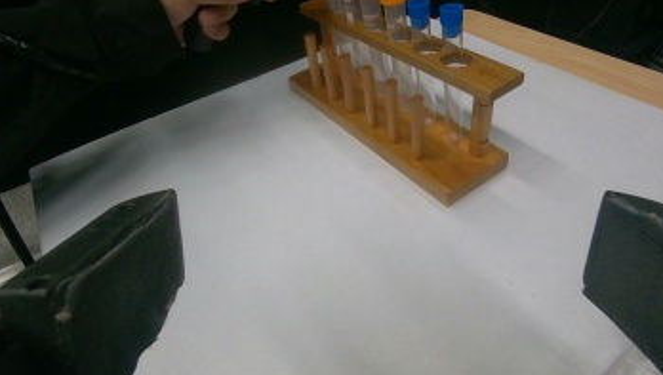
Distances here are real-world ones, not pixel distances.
From the spot at pixel [576, 217] to the spot at pixel [351, 122] it is 19.6 centimeters.
In this image, the depth of the spot at pixel [391, 254] is roughly 28.6 centimeters.
The rack at pixel [433, 151] sits 33.5 centimeters from the camera.
From where the picture was taken, the spot at pixel [351, 122] is about 37.7 centimeters away.
Measured from the camera, the spot at pixel [267, 345] is 24.9 centimeters away.
When the spot at pixel [166, 364] and the spot at pixel [576, 217] are compared by distance to the camera, the closer is the spot at pixel [166, 364].
